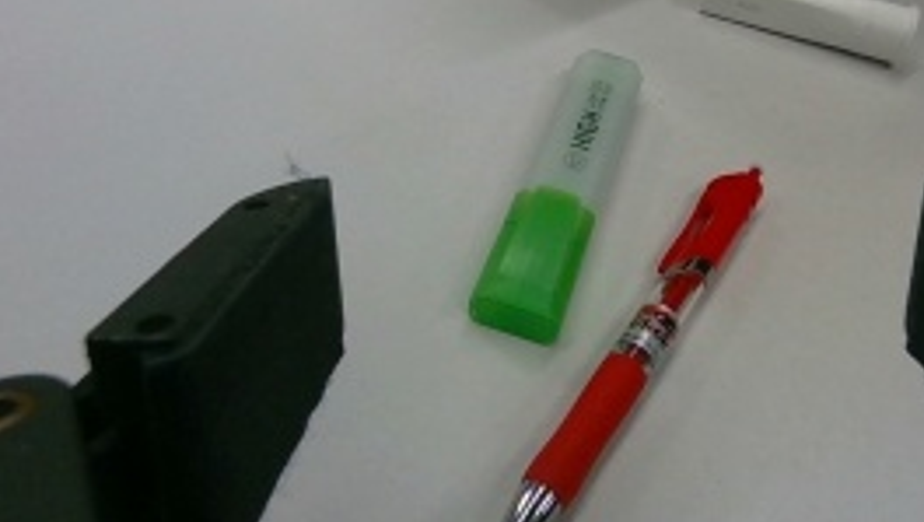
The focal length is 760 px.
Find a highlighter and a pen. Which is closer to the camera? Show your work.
Highlighter: pixel (526, 278), depth ~ 19.3 cm
Pen: pixel (554, 478), depth ~ 15.8 cm
Depths: 15.8 < 19.3
Closer to the camera: pen
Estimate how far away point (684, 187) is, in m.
0.25
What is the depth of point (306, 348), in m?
0.08
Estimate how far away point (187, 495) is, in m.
0.06
